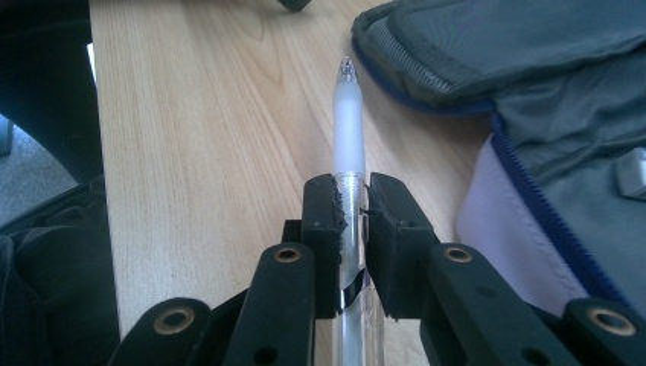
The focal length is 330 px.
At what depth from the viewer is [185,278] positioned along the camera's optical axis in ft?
0.444

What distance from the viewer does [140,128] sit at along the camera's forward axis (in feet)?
0.574

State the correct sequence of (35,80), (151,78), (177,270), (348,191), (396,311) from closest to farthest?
(396,311), (348,191), (177,270), (151,78), (35,80)

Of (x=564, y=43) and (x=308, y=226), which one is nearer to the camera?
(x=308, y=226)

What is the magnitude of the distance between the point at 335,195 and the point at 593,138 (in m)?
0.129

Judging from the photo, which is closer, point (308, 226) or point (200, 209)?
point (308, 226)

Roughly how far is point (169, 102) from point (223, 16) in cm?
7.7

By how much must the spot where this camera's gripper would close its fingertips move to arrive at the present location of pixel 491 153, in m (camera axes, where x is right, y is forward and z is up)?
(0.055, 0.013, 0.018)

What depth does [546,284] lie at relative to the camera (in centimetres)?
10.1

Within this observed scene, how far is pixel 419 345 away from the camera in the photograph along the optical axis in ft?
0.391

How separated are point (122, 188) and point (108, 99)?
0.206 feet

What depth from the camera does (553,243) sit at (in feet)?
0.325

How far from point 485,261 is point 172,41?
0.217 meters

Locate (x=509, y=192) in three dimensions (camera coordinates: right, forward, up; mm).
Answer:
(64, 113, -4)

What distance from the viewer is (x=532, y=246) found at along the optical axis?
105 mm

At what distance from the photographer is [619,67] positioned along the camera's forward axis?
0.470ft

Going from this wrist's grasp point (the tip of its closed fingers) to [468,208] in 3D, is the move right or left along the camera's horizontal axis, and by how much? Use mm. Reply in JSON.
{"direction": "right", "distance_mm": 49}

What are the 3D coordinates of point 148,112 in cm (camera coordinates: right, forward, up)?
(-9.5, 18.1, 3.9)

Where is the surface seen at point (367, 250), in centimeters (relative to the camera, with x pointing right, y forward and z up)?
(1.3, 9.2, -1.9)

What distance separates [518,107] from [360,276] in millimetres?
102

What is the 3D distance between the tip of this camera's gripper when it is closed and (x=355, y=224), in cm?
1.9

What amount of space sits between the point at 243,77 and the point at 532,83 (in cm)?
14.4

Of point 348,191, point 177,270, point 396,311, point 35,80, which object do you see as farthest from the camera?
point 35,80

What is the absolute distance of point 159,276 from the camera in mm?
136

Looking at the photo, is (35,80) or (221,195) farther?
(35,80)

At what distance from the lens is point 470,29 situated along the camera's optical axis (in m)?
0.164

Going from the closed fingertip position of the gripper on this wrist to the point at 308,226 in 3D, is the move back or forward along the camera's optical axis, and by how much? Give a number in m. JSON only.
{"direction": "back", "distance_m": 0.035}
